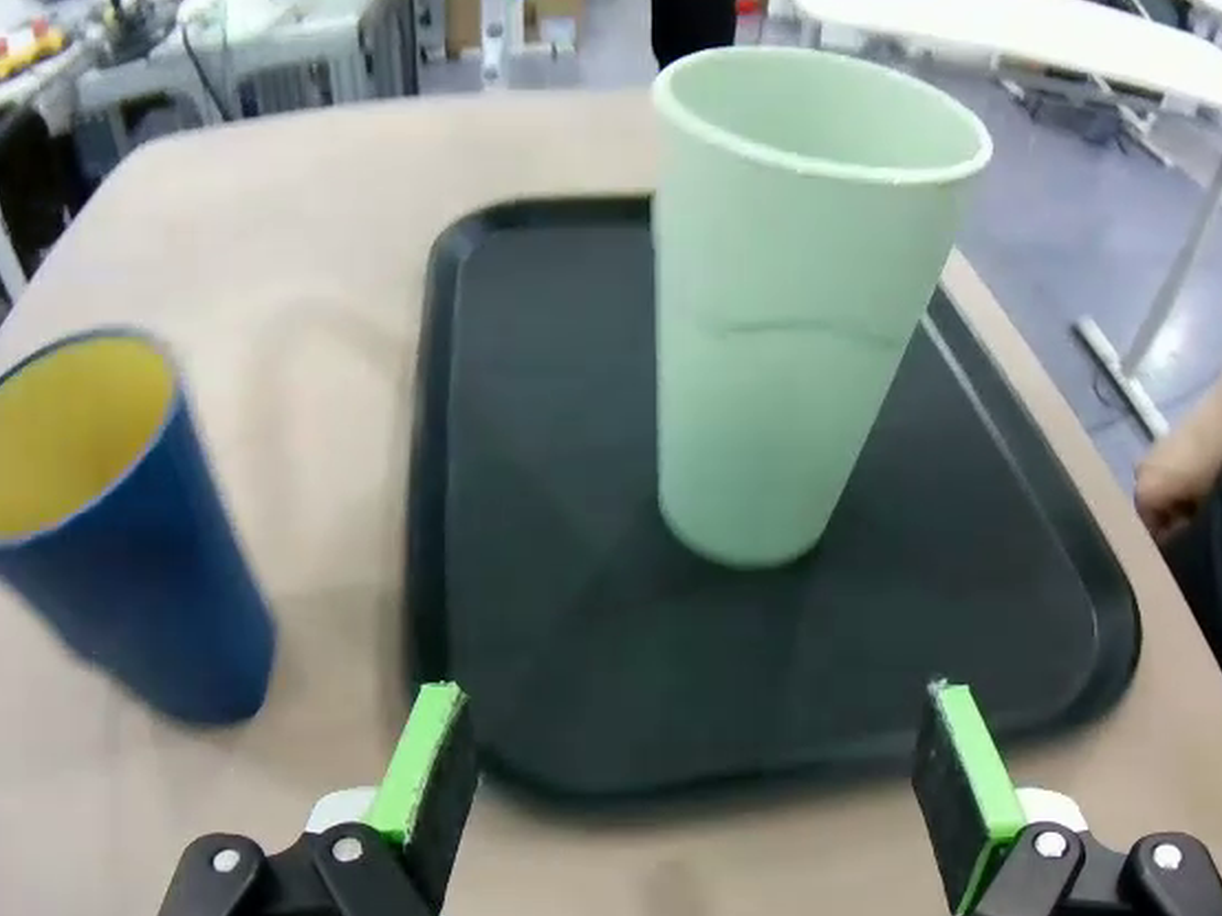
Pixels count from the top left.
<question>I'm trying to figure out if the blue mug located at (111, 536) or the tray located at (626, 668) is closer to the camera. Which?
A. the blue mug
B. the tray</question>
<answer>A. the blue mug</answer>
